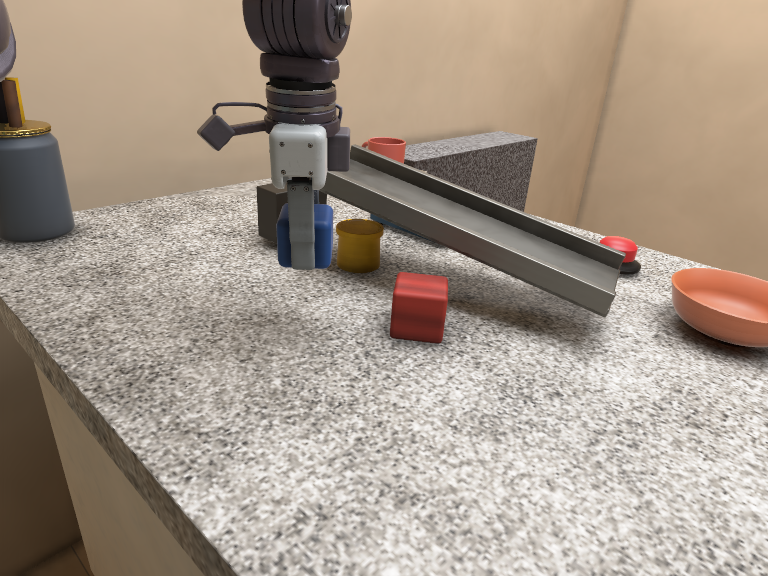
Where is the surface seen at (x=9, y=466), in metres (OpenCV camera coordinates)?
(-0.779, 0.371, 1.091)

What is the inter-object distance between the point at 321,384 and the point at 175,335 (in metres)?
0.183

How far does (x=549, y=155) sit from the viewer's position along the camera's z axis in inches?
96.17

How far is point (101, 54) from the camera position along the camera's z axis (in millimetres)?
957

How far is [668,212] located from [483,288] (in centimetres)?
232.9

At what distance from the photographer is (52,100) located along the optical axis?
925mm

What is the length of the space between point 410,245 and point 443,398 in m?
0.397

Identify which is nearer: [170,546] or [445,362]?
[445,362]

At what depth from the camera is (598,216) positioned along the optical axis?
9.439 ft

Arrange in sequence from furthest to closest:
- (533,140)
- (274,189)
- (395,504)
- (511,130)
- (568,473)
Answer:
(511,130)
(533,140)
(274,189)
(568,473)
(395,504)

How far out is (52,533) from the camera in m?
1.218

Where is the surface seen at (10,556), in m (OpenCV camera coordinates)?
(-0.827, 0.595, 1.161)

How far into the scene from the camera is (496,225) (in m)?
0.703

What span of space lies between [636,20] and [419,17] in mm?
1543

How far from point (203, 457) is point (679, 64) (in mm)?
2767

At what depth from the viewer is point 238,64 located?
1158 millimetres

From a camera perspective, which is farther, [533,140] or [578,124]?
[578,124]

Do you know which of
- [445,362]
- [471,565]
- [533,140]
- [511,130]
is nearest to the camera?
[471,565]

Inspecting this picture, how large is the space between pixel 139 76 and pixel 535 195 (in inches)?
74.23

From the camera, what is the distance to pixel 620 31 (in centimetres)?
254.8

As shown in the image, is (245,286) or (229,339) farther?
(245,286)

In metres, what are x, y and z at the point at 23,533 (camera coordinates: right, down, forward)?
(-0.801, 0.545, 1.165)

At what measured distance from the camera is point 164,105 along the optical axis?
107.1 cm
